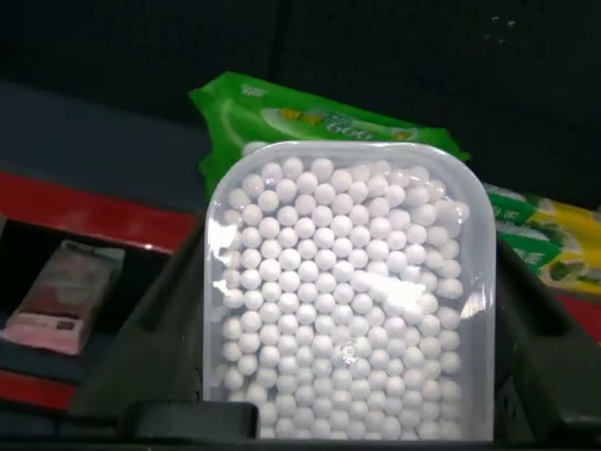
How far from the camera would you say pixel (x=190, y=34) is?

0.57 m

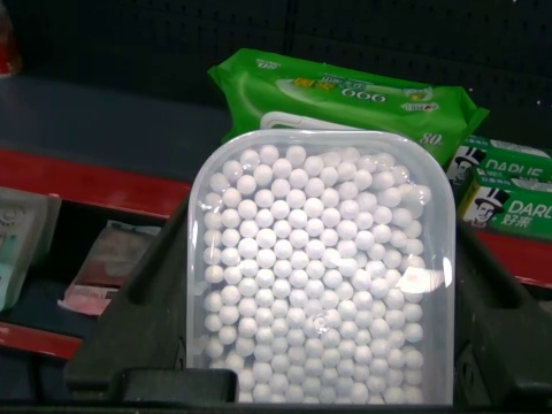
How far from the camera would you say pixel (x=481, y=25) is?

0.51 m

